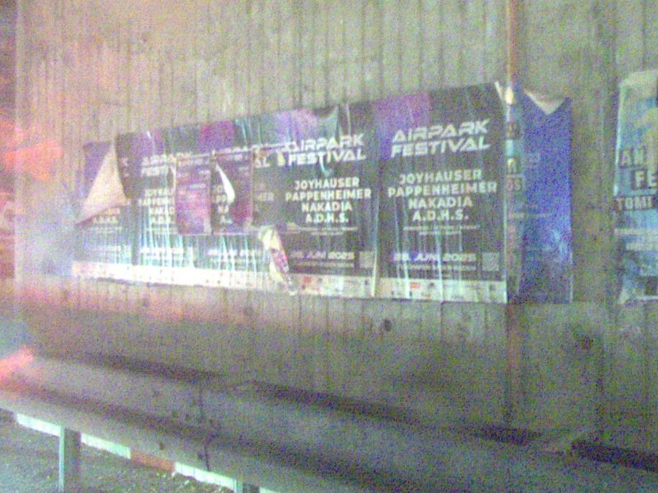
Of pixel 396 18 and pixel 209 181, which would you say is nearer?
pixel 396 18

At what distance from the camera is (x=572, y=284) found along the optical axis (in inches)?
104

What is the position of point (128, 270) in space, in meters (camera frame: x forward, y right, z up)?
(4.17, -1.16, -0.14)

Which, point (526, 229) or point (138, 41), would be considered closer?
point (526, 229)

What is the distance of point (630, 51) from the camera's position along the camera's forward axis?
8.16ft

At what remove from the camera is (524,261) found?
2.73m

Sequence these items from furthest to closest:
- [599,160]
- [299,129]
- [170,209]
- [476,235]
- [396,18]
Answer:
[170,209]
[299,129]
[396,18]
[476,235]
[599,160]

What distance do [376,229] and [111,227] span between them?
1.93 m

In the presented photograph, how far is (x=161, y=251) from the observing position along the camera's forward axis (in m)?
4.01

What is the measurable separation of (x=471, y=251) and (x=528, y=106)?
580 mm

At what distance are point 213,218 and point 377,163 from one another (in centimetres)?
107

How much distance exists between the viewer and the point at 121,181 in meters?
4.17

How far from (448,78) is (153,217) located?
191 cm

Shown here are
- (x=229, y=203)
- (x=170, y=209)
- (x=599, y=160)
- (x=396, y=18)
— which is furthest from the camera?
(x=170, y=209)

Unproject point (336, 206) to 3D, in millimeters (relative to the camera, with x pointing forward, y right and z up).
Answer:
(3240, 31, 177)

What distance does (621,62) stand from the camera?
252 centimetres

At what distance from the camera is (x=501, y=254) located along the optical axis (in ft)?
9.12

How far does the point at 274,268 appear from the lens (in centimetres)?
343

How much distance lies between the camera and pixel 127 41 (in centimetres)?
415

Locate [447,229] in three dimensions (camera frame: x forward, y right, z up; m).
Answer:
(2.91, 0.47, 0.07)

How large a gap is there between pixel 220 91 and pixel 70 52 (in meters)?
1.44

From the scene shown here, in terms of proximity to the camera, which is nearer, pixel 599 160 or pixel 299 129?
pixel 599 160

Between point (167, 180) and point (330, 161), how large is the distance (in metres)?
1.12
